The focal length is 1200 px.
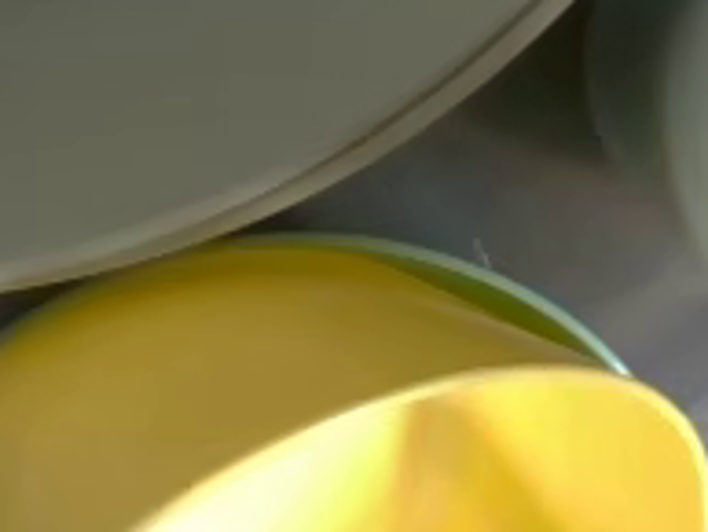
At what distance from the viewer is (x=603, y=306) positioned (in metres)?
0.215

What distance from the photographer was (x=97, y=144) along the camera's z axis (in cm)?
13.4

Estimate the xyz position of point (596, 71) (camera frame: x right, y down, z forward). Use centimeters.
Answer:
(4.0, -3.2, 19.4)

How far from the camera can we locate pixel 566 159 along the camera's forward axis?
0.673ft

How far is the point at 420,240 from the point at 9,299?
6.8 centimetres

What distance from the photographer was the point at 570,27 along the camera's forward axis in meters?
0.197

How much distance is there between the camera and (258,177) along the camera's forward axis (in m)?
0.128

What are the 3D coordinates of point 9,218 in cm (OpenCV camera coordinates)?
(-3.6, -0.5, 12.8)

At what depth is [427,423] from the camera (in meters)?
0.197

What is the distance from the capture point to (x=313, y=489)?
0.654 feet

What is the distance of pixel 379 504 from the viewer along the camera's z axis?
20.3cm

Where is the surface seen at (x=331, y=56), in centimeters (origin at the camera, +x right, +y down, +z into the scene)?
(-0.2, -2.3, 13.4)

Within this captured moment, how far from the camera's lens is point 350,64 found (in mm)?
133
